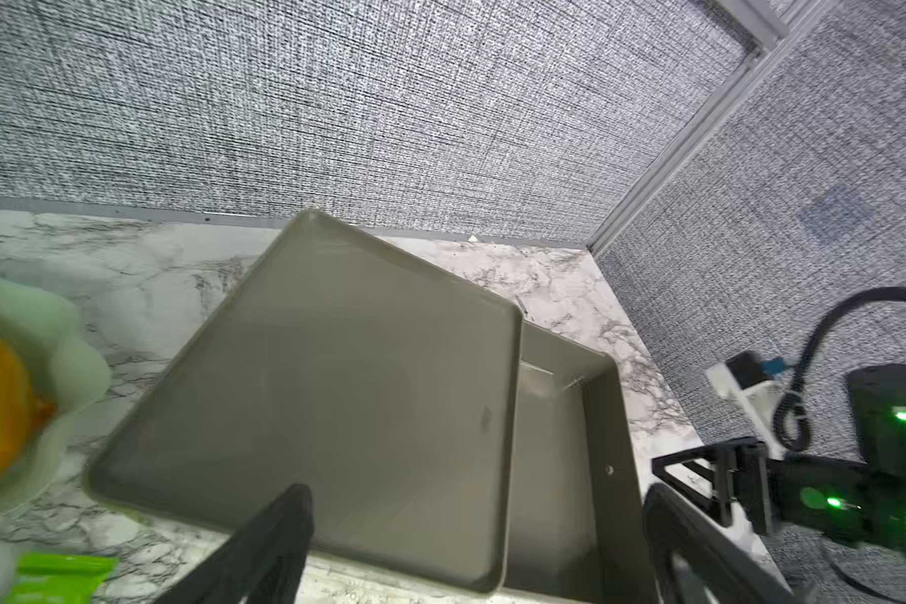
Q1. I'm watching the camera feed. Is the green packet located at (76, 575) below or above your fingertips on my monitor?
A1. Below

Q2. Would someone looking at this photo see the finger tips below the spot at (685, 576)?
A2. No

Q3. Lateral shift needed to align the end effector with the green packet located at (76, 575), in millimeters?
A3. Left 285 mm

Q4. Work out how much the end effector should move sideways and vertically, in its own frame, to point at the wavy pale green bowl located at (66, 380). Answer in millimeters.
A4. Left 331 mm, then down 90 mm

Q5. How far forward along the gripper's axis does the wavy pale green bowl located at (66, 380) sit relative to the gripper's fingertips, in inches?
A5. 6.3 in

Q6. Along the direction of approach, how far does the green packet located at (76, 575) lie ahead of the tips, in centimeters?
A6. 7.4 cm

